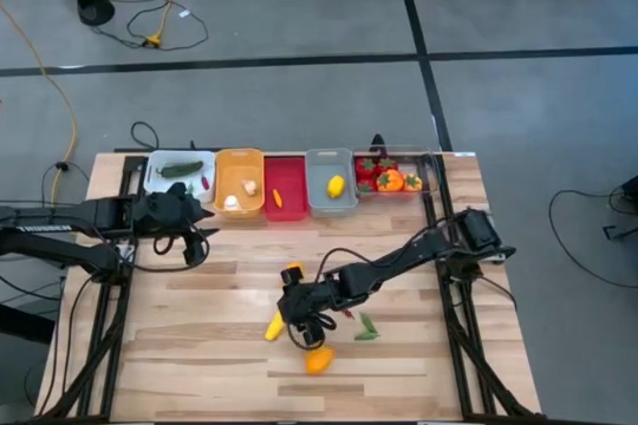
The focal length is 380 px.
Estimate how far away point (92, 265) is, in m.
0.882
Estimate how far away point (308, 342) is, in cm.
85.1
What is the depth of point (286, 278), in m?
0.884
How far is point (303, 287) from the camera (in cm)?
75.6
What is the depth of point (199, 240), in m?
0.803
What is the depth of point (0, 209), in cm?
68.4
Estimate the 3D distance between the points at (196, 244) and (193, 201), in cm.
9.3
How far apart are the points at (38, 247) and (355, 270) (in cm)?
66.6
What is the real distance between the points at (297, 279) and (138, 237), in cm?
36.8
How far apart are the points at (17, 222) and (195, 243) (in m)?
0.324
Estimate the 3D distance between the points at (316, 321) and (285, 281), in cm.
12.1
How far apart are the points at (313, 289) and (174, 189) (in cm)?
37.7
